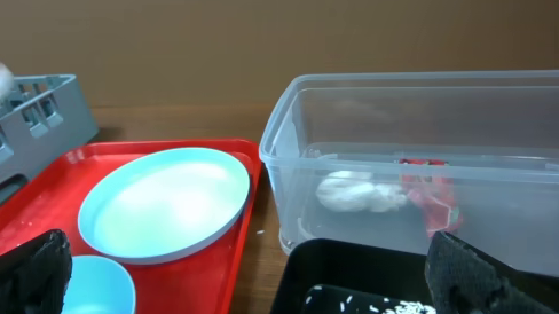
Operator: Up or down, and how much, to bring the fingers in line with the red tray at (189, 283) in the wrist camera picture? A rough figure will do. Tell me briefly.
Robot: 19 cm down.
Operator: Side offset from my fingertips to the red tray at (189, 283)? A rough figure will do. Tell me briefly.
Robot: Looks like 5 cm left.
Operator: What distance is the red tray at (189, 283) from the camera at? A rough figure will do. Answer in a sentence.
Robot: Its depth is about 31 cm.
